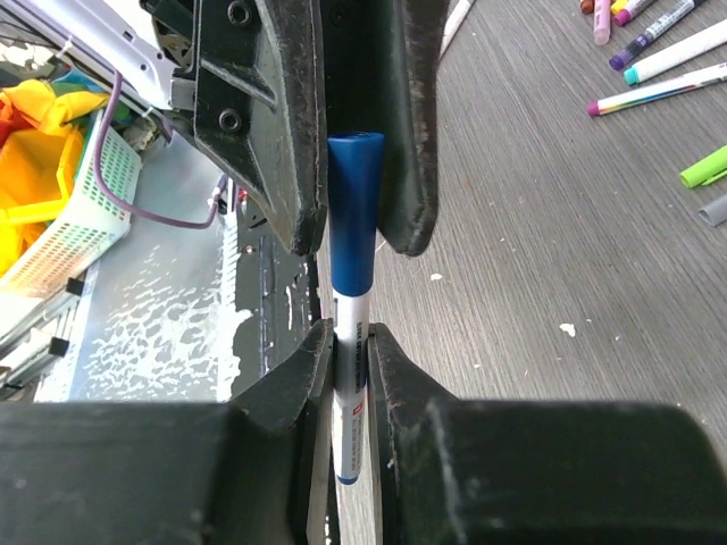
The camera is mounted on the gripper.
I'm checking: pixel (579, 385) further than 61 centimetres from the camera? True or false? false
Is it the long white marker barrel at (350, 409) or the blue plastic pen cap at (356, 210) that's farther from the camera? the long white marker barrel
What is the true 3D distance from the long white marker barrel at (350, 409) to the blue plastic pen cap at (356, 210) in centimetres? 6.8 centimetres
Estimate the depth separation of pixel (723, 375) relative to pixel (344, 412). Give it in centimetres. 8.2 centimetres
